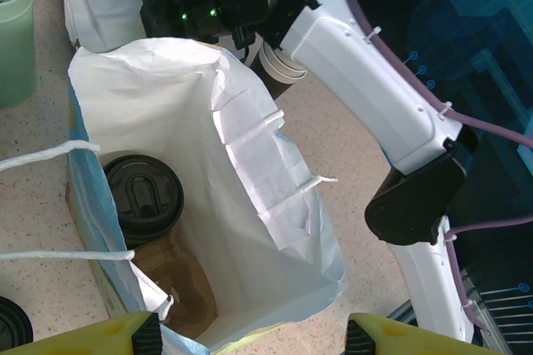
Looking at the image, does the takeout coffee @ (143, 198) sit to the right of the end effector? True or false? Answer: False.
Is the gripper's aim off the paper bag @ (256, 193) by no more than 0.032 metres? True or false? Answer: False.
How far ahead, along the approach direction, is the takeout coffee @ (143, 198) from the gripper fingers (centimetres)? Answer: 23 centimetres.
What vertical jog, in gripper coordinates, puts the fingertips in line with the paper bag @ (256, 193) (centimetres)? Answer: Down 5 centimetres.
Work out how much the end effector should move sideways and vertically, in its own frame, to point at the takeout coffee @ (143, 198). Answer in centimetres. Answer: Left 10 centimetres; down 8 centimetres.
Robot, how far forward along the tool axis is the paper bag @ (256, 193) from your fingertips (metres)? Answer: 0.19 metres.
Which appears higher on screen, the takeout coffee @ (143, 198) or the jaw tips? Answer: The takeout coffee @ (143, 198).
